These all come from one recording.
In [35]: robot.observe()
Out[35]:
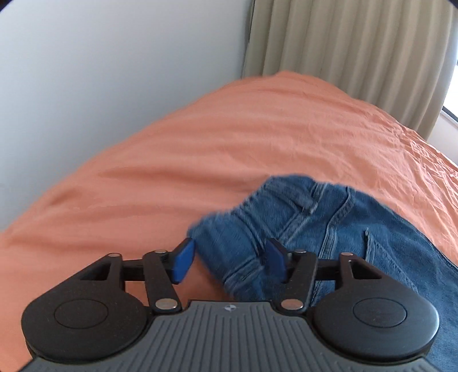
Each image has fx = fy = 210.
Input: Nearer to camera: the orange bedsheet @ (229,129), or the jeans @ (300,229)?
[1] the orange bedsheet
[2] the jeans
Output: 2
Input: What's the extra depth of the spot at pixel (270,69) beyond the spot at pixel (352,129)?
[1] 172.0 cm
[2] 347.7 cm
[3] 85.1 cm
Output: 3
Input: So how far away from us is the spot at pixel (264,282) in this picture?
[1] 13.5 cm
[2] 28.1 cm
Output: 1
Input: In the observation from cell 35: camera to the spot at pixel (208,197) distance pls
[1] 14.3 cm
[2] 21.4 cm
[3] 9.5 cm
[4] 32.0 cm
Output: 2
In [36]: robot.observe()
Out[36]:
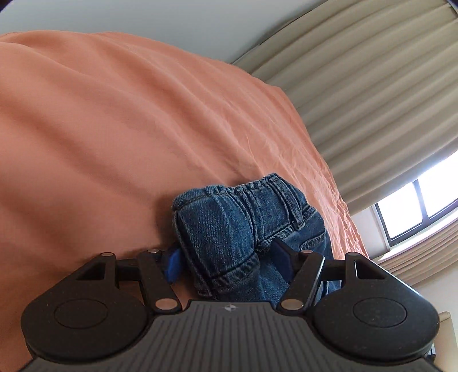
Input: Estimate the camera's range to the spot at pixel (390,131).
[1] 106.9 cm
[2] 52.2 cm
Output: 1
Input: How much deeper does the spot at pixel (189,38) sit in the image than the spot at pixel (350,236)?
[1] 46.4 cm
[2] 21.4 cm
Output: 2
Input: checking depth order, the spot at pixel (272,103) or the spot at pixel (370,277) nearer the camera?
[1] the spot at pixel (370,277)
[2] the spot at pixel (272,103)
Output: 1
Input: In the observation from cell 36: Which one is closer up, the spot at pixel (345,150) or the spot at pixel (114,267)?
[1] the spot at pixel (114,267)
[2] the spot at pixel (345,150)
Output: 1
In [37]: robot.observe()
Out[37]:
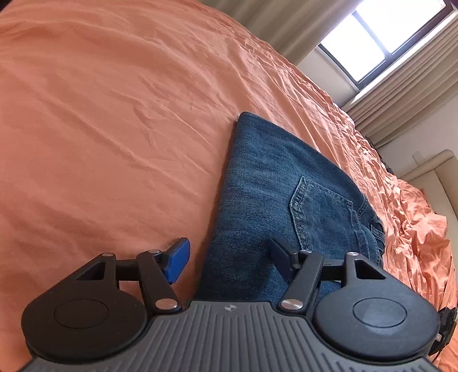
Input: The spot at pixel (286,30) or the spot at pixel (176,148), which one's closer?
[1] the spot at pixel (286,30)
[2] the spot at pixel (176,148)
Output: 2
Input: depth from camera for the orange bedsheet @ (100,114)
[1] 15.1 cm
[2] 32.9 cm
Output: 1
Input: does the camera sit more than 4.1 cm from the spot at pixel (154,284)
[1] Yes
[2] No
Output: 1
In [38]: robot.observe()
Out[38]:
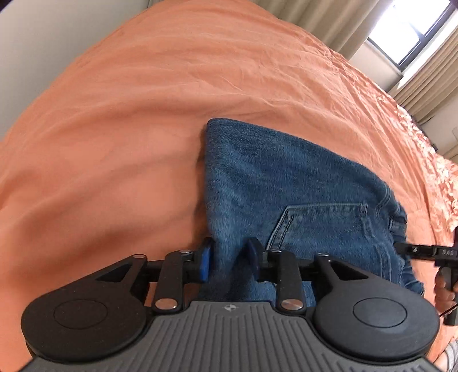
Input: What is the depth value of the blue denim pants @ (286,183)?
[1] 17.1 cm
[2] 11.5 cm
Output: 1
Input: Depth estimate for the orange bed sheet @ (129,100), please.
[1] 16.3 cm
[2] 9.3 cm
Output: 1
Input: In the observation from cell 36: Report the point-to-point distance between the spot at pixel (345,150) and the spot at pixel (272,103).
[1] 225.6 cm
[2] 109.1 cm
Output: 2
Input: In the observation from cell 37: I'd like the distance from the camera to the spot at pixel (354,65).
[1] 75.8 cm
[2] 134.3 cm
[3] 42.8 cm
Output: 2
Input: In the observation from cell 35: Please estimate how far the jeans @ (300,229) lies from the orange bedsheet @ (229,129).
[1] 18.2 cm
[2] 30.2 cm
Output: 1
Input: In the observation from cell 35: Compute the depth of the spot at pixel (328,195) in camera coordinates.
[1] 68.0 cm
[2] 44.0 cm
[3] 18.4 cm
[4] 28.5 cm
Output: 3
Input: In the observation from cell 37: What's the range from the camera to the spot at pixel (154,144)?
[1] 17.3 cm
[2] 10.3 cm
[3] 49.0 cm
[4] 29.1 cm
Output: 1
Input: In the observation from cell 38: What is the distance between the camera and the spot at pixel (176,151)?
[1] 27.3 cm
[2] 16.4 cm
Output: 2
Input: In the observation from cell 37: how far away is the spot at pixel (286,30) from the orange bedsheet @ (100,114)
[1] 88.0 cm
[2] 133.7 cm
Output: 2
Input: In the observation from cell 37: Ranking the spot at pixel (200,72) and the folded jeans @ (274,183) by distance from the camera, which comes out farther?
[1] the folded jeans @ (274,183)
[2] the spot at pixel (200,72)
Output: 2
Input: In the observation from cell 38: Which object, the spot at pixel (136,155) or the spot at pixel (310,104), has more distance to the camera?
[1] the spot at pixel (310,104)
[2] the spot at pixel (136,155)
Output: 1
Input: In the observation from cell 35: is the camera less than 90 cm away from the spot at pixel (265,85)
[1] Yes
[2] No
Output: 1
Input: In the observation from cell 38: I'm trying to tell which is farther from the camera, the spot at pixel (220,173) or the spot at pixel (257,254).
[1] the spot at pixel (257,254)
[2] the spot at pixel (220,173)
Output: 2
